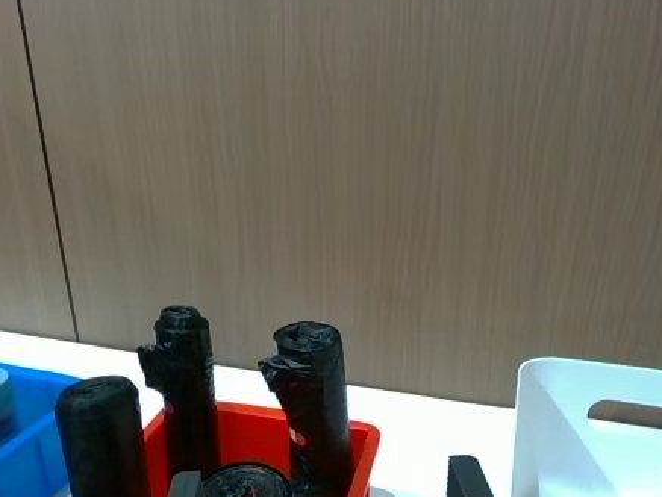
Prompt: How far away from the viewer does the spot at column 655, row 309 sit?
[a] 464.8cm [b] 54.1cm [c] 110.8cm [d] 226.9cm
Response: [b]

Prompt: How far away from the viewer does the spot at column 24, row 347 sit?
[a] 10.1cm [b] 72.7cm [c] 37.6cm [d] 19.5cm
Response: [b]

Prompt: How far away from the viewer does the spot at column 156, row 64 sit?
[a] 38.7cm [b] 60.9cm [c] 96.0cm [d] 24.6cm
Response: [b]

Prompt: How far away from the viewer does the spot at column 58, row 381 sit?
[a] 83.3cm [b] 51.5cm
Response: [b]

Prompt: How far away from the viewer does the spot at column 565, row 159 sit?
[a] 52.7cm [b] 26.2cm [c] 13.0cm
Response: [a]

Prompt: How far away from the viewer does the spot at column 59, row 234 sit?
[a] 277.1cm [b] 70.1cm [c] 139.4cm [d] 551.0cm
Response: [b]

Prompt: What depth would a depth sensor at the camera report for the spot at column 426, row 79?
[a] 54.2cm [b] 98.4cm [c] 16.4cm [d] 29.8cm
Response: [a]

